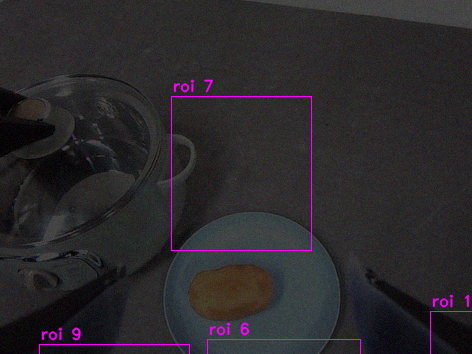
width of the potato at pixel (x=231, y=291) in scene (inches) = 2.3
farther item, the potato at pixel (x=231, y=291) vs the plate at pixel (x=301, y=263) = plate
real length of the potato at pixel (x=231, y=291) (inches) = 3.6
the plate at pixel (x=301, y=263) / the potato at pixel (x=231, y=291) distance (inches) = 4.2
